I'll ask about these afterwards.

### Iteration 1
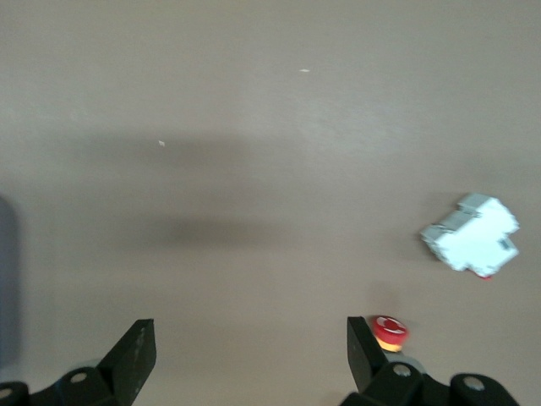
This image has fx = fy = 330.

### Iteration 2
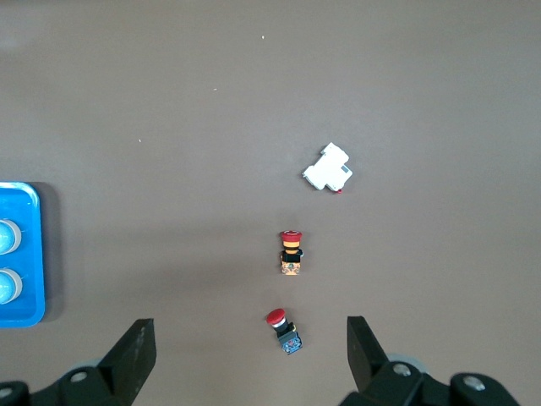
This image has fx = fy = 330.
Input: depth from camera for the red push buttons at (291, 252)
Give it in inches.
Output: I'd estimate 23.1in.
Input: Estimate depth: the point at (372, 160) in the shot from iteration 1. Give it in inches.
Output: I'd estimate 13.7in.
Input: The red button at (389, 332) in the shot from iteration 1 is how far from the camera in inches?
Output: The camera is 14.1in from the red button at (389, 332) in the shot from iteration 1.
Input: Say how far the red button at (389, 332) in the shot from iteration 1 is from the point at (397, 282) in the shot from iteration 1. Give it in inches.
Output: They're about 2.2in apart.
